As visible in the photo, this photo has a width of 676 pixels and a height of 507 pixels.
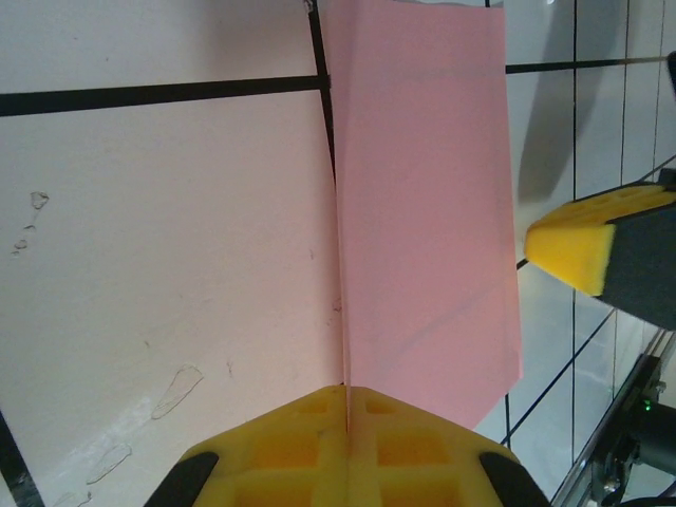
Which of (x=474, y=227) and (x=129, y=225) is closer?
(x=129, y=225)

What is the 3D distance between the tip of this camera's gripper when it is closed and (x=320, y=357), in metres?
0.044

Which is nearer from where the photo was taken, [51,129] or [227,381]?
[51,129]

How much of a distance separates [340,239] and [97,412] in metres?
0.082

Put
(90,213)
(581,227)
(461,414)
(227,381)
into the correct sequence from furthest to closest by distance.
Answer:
(461,414) > (581,227) > (227,381) > (90,213)

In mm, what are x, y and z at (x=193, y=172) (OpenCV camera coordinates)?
(-35, -20, 103)

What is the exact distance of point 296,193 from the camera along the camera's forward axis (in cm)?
12.4

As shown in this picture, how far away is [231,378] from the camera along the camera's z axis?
116mm

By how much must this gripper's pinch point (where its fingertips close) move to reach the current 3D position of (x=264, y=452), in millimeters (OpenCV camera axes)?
(-14, -1, -23)

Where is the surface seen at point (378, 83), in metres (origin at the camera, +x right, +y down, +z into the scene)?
(0.014, -0.058, 0.141)

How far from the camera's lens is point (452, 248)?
0.598ft

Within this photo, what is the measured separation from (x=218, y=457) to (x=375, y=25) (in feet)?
0.437

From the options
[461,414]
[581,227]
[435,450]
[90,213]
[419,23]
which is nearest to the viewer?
[435,450]

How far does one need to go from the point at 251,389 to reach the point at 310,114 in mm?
82

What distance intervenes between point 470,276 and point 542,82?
0.378ft

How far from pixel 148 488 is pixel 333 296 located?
73 mm

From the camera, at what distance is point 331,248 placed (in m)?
0.135

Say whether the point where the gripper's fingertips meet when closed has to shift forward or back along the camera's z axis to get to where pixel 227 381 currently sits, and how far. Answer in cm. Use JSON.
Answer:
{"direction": "forward", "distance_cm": 2.2}

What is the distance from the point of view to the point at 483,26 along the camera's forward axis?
0.178 metres

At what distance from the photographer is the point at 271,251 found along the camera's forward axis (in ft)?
0.395

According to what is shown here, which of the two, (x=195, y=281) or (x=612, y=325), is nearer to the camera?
(x=195, y=281)

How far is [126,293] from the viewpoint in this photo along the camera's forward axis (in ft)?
0.313

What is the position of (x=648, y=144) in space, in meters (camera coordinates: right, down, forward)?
(0.283, -0.101, 0.375)

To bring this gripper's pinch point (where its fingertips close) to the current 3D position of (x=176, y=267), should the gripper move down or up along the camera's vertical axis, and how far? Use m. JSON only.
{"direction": "up", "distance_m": 0.031}

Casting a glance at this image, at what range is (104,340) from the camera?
0.093 metres

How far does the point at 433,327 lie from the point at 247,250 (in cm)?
9.7

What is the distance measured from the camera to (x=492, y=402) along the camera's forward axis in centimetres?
22.5
